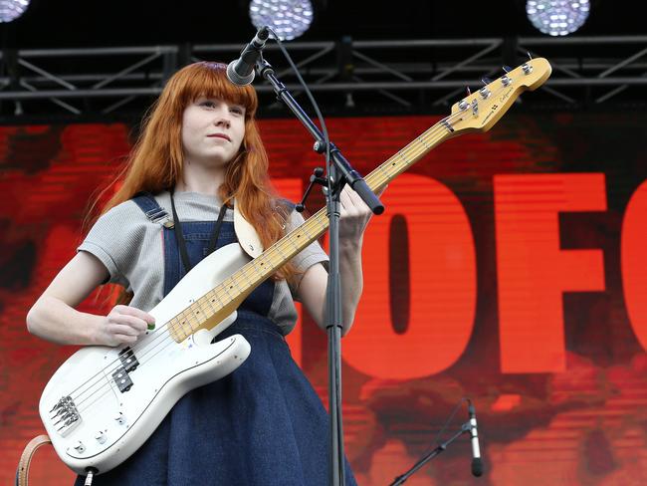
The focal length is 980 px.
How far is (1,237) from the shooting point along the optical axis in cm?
568

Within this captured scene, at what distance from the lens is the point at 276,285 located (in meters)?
2.27

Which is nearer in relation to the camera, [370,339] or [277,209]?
[277,209]

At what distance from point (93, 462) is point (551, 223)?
4005 mm

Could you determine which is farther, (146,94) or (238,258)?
(146,94)

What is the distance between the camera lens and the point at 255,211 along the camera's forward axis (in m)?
2.31

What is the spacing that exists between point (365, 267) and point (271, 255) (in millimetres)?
3386

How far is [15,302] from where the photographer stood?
18.2 ft

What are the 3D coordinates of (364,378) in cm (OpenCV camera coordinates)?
(23, 74, 535)

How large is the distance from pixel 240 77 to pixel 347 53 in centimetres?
347

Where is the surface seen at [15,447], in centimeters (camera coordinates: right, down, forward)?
(-167, 111, 529)

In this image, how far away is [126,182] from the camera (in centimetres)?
244

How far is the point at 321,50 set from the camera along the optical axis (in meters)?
6.10

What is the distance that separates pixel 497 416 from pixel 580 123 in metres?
1.79

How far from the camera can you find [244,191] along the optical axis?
7.71ft

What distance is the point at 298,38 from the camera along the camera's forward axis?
614cm

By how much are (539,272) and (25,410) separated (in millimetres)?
2942

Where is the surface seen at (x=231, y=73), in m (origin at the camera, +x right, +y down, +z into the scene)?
(-0.21, -0.38, 2.20)

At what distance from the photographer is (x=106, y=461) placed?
2010 millimetres

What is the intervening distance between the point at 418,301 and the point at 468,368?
47cm

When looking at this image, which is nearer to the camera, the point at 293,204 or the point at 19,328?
the point at 293,204
